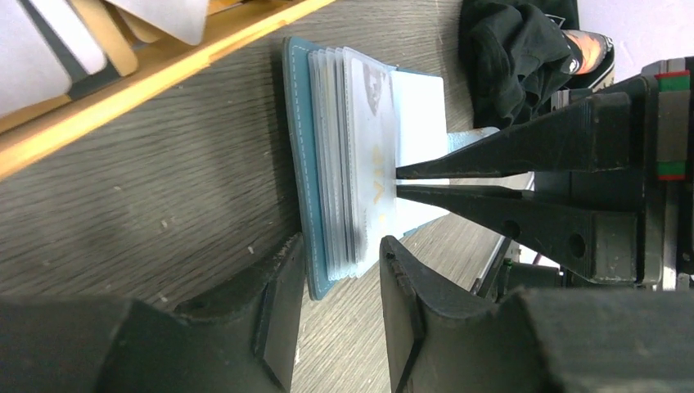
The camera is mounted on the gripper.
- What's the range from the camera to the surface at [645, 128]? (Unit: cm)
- 9.9 cm
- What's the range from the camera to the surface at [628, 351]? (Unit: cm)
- 3.1 cm
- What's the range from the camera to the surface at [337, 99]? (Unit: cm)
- 14.5 cm
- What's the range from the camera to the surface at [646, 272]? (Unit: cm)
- 10.2 cm
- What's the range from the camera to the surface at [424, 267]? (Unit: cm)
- 10.3 cm
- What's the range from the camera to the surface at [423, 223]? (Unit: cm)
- 23.5 cm
